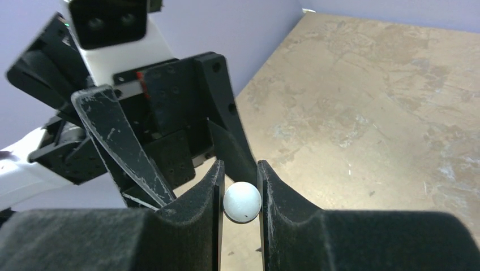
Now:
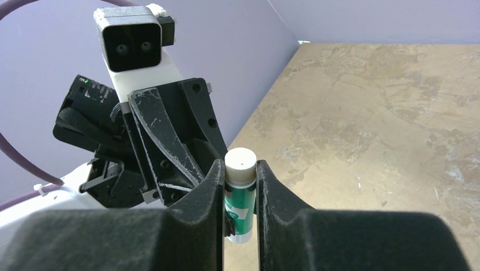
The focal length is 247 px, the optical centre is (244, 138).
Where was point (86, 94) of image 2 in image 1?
moved
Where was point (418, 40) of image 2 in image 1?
[432, 23]
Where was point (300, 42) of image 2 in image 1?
[304, 10]
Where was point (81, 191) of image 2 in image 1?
moved
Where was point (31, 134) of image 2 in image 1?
[2, 89]
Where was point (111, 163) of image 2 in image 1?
moved
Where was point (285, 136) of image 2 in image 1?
[278, 113]
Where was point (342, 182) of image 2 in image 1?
[333, 167]
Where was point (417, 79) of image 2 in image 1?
[424, 67]
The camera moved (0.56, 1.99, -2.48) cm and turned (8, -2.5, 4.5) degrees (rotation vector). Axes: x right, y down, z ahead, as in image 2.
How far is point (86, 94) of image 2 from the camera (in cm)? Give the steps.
Match in image 1: it moved, so can't triangulate
Depth by eye ~ 24.1 cm
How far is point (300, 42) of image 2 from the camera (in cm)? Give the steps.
Match in image 1: (304, 10)
Lens distortion: small
With the camera's turn undone = (304, 10) rotated by (-8, 2.5, -4.5) degrees = (303, 46)
Disparity in y = 46 - 42 = 4 px, too small to triangulate
Depth by eye ~ 82.6 cm
